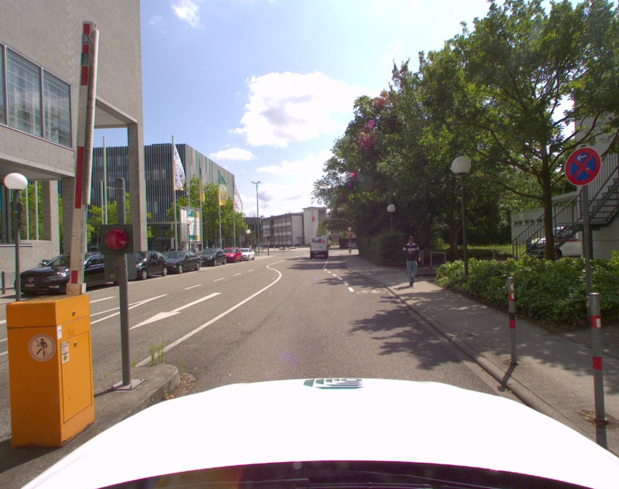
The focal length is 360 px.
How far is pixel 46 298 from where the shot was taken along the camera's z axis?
267 centimetres

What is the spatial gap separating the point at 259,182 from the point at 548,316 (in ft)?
232

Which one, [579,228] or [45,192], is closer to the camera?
[579,228]

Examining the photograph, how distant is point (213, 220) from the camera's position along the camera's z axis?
6114 cm

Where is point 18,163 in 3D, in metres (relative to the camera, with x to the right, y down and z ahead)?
(-10.85, -3.00, 14.08)

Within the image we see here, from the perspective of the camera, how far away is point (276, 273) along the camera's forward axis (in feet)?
64.9

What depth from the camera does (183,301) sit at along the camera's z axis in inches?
413

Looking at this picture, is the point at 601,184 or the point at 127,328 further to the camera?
the point at 601,184

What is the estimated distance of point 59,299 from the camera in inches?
106

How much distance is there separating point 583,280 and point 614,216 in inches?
353

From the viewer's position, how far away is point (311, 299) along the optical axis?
10170 mm

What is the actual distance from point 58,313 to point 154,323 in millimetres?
4945

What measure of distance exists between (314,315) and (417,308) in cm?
230

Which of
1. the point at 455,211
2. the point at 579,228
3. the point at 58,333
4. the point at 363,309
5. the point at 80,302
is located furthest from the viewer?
the point at 455,211

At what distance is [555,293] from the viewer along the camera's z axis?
6119mm

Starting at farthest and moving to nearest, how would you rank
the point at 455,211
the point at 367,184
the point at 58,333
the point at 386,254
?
the point at 367,184, the point at 455,211, the point at 386,254, the point at 58,333

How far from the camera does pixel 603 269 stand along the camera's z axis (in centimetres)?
714

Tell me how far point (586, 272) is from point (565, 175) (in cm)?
219

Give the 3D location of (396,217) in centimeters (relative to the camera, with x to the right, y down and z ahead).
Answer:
(745, -226, 3009)

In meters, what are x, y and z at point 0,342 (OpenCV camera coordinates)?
(-5.11, 1.60, 6.28)

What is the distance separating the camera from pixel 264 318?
24.9 ft

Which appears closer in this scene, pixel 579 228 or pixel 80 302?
pixel 80 302

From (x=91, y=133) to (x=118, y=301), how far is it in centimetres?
153
